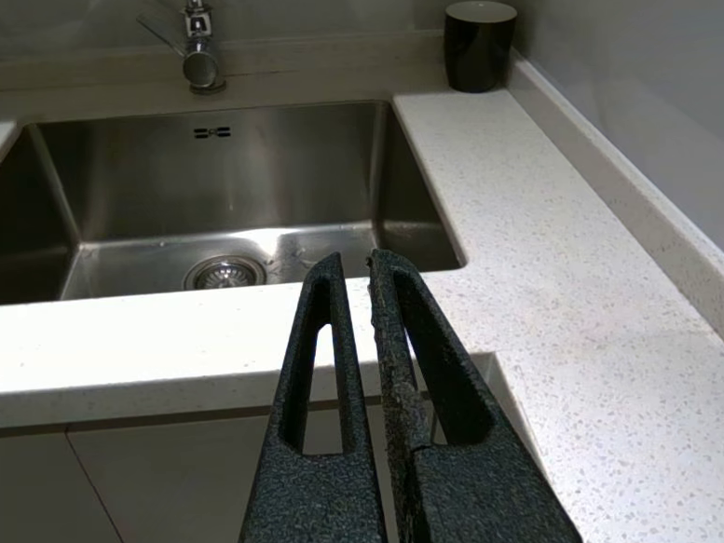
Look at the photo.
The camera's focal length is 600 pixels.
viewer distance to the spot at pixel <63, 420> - 444 mm.
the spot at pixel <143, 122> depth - 823 mm.
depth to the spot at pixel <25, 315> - 482 mm.
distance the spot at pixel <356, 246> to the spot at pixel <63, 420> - 556 mm.
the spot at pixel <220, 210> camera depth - 921 mm.
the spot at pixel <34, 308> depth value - 488 mm.
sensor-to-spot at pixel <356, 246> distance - 931 mm.
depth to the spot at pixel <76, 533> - 578 mm.
